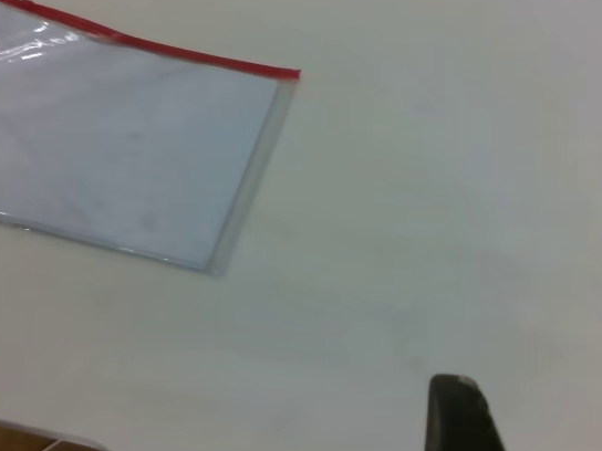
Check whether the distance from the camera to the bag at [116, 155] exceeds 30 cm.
yes
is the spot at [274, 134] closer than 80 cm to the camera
yes
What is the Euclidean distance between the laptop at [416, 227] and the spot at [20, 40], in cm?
not in this picture
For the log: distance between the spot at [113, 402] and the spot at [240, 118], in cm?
27.8 cm
